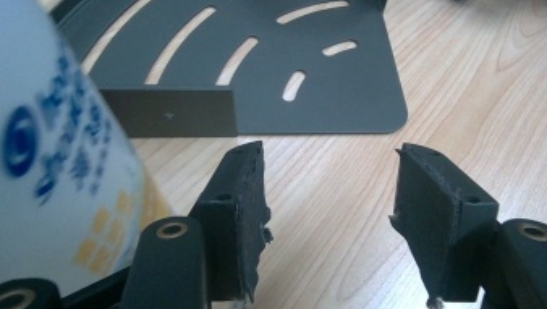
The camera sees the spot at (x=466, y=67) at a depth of 227 mm.
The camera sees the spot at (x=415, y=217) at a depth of 94 mm.
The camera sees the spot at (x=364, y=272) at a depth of 161 mm.
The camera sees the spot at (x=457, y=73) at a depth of 224 mm.
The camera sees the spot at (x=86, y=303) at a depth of 65 mm.
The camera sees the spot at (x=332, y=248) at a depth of 166 mm.
